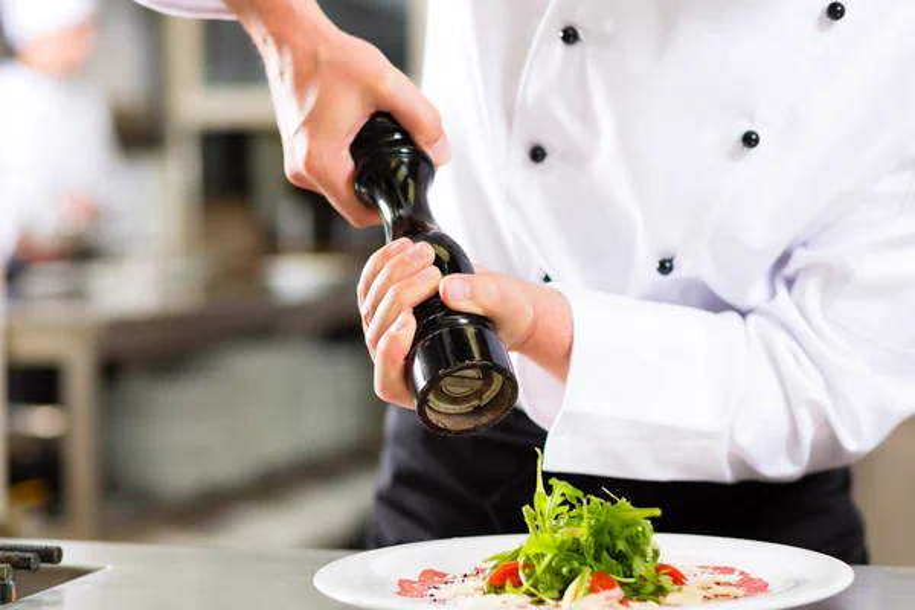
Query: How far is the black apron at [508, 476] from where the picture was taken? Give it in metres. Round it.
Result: I'd estimate 1.38 m.
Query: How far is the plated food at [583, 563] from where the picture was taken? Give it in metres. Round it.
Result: I'd estimate 1.02 m.
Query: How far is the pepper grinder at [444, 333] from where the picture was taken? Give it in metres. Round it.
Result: I'd estimate 1.05 m.
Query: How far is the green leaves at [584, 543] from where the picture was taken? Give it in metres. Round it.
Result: I'd estimate 1.03 m.
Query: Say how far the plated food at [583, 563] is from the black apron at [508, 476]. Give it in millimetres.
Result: Somewhere around 365 mm.
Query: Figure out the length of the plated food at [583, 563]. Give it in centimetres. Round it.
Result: Probably 19 cm.
